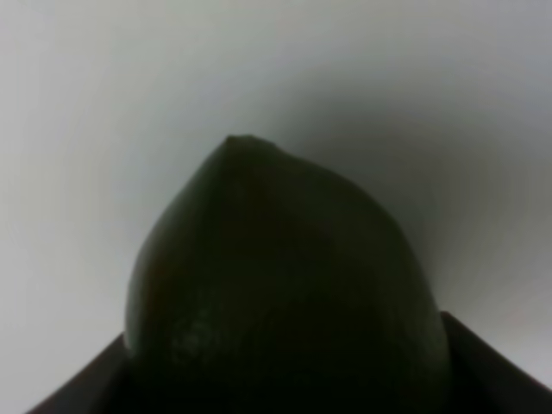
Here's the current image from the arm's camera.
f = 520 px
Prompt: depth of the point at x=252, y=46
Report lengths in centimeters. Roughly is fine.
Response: 11 cm

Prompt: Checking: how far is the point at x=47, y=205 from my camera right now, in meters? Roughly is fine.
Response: 0.14 m

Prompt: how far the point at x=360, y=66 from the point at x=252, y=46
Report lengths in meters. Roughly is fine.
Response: 0.02 m

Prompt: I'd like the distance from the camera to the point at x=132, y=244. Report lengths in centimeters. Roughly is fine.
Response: 14 cm

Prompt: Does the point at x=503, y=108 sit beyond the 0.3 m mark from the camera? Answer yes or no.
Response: No

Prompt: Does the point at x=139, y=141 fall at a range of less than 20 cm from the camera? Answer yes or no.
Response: Yes

